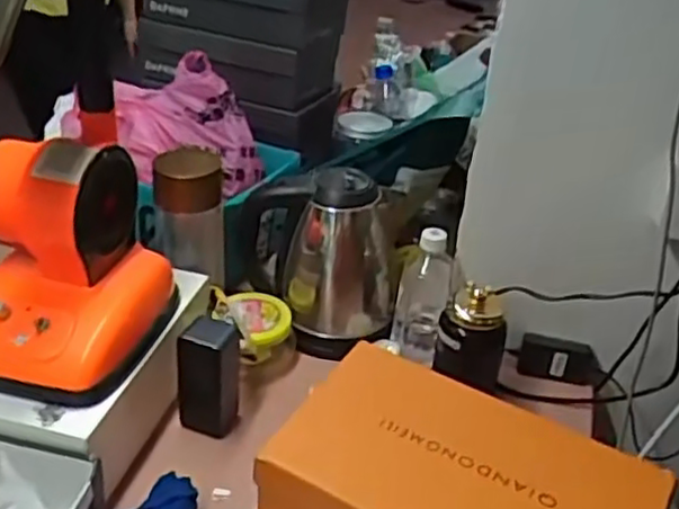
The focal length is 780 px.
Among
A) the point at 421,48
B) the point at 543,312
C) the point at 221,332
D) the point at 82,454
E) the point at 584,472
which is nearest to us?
the point at 584,472

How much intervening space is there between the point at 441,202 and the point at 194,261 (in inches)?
17.37

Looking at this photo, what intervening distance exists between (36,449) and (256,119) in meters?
0.70

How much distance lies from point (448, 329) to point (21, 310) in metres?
0.46

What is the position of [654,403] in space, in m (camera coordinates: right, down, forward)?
(0.373, 0.176, 0.927)

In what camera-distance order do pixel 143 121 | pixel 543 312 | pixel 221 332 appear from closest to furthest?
pixel 221 332, pixel 543 312, pixel 143 121

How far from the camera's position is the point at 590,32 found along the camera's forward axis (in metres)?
1.23

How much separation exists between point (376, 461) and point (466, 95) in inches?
21.42

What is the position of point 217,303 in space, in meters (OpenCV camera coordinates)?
(-0.151, 0.061, 0.958)

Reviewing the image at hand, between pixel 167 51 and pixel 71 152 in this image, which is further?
pixel 167 51

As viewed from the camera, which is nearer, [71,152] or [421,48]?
[71,152]

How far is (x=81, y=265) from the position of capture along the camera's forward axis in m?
0.78

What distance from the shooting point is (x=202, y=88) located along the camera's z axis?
3.595ft

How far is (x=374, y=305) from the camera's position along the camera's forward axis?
3.292 feet

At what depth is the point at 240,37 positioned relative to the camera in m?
1.22

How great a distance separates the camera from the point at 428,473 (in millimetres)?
609

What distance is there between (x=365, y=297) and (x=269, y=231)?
228 millimetres

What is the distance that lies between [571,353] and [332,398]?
430 mm

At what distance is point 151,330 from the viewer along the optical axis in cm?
81.9

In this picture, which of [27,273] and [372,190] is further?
[372,190]

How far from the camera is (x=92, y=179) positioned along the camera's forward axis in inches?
30.61

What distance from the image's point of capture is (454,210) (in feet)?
4.23

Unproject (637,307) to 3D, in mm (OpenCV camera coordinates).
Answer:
(337, 61, 886)
